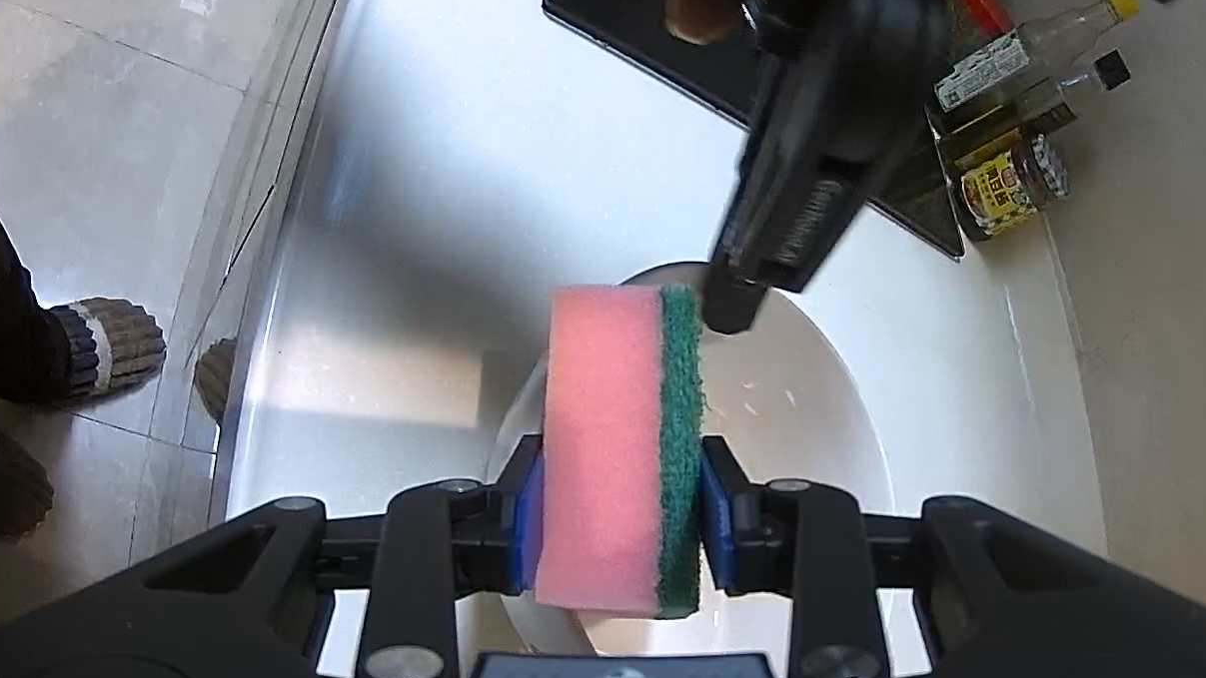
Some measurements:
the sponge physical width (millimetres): 29
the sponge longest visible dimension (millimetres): 61
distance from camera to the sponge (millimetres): 130
